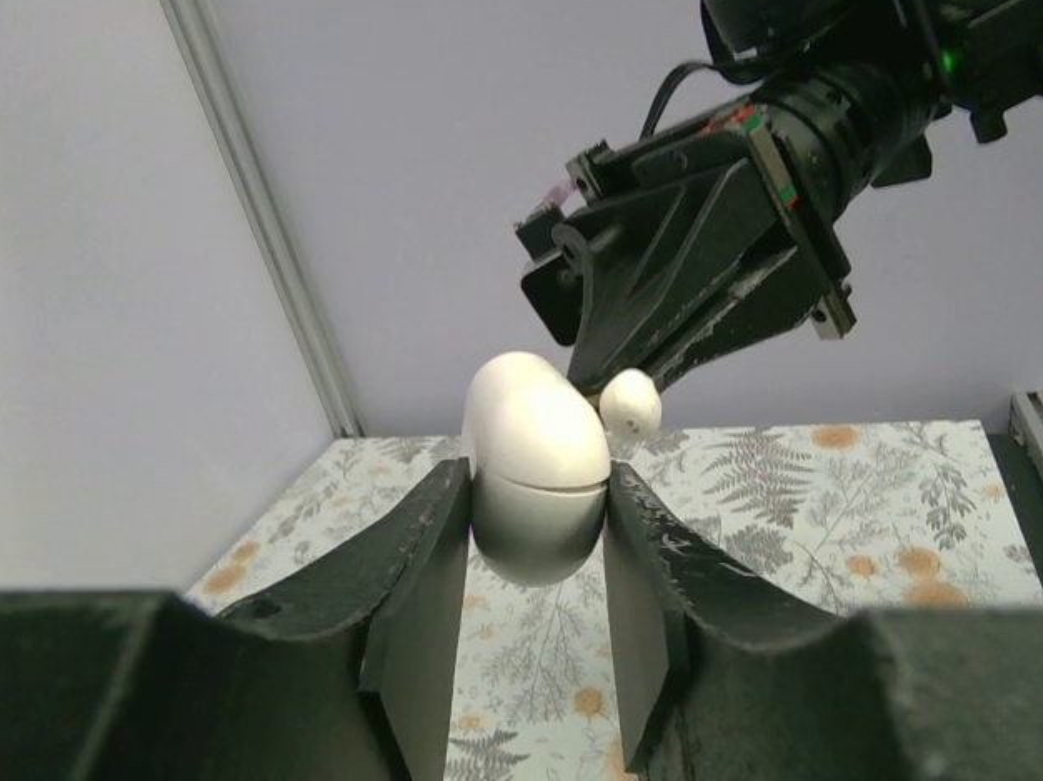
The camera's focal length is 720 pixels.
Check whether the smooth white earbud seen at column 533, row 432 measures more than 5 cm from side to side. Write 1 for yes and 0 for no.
0
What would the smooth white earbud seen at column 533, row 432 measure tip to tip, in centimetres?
Approximately 4.5 cm.
